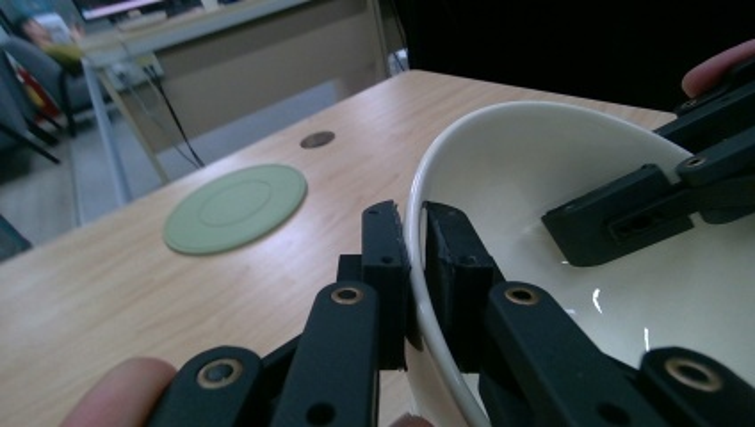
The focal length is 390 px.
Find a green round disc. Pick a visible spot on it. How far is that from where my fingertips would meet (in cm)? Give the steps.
Where the fingertips would meet: pixel (410, 239), depth ≈ 11.4 cm
Green round disc: pixel (244, 201), depth ≈ 42.3 cm
Forward = object depth - fingertip depth = 42.3 - 11.4 = 30.9 cm
Right of the fingertips ≈ -15.5 cm
Down from the fingertips ≈ -2.1 cm
Straight-line distance = √(forward² + right² + down²) = √(30.9² + (-15.5)² + (-2.1)²) = 34.6 cm
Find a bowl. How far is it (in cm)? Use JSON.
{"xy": [522, 155], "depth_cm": 13.5}
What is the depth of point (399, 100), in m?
0.575
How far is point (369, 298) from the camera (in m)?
0.070
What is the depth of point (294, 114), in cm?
178.1
